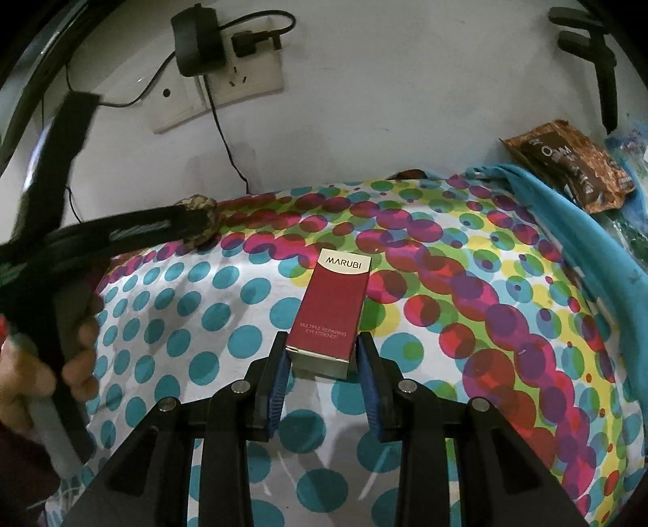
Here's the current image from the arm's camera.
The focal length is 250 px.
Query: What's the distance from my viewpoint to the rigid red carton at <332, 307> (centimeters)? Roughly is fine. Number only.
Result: 11
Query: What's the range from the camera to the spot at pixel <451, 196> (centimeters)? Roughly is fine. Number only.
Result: 22
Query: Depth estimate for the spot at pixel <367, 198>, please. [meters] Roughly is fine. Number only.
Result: 0.24
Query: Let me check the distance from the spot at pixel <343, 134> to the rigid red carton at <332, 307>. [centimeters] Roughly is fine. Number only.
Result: 20
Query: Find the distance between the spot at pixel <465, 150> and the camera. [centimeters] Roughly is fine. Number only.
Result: 23
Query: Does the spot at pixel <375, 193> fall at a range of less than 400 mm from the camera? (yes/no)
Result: Yes
